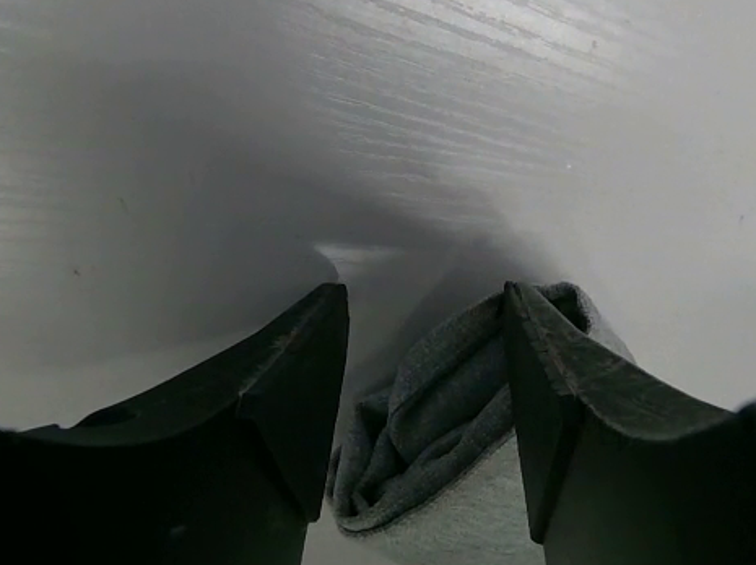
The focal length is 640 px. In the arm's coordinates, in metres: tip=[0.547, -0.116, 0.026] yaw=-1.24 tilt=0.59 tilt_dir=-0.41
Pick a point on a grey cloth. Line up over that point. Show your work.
Grey cloth: pixel (423, 476)
Spot straight below the gripper: (412, 276)
Gap right in the image ≈ -0.010 m
Gap up in the image ≈ -0.037 m
Image right, in the arm's axes = (cos(yaw), sin(yaw)) = (cos(-1.24), sin(-1.24)) = (0.325, -0.946)
Image up, in the arm's axes = (-sin(yaw), cos(yaw)) = (0.946, 0.325)
Move = gap right × image right + gap up × image up = -0.010 × (0.325, -0.946) + (-0.037) × (0.946, 0.325) = (-0.038, -0.003) m
Target = tip + move = (0.547, -0.116) + (-0.038, -0.003) = (0.509, -0.119) m
Length of the move = √((-0.038)² + (-0.003)²) = 0.038 m
Already lined up (within 0.02 m)? 0.038 ≥ 0.02, so no
